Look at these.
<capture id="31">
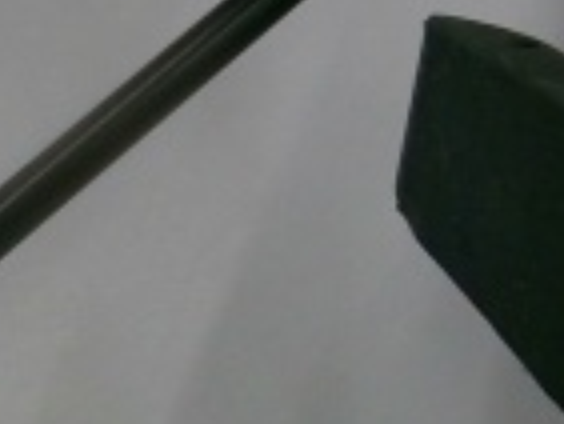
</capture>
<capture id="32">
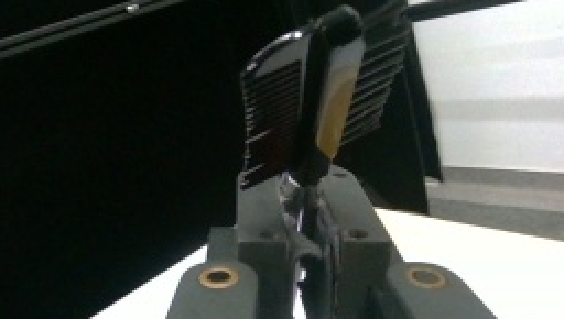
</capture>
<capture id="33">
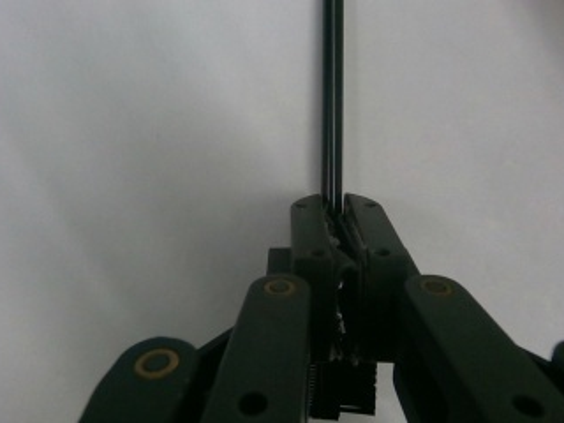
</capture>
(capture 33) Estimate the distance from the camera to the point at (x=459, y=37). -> 11.1 centimetres
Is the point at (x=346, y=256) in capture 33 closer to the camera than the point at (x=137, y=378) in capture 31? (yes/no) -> yes
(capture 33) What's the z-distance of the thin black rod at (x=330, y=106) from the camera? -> 11.2 centimetres
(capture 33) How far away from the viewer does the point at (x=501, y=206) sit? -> 11.5 centimetres
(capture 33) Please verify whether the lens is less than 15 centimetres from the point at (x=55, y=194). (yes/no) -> yes
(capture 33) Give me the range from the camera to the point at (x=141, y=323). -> 12.0 centimetres
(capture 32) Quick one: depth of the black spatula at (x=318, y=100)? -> 7.8 centimetres
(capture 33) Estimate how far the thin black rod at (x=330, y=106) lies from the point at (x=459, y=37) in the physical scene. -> 4.3 centimetres
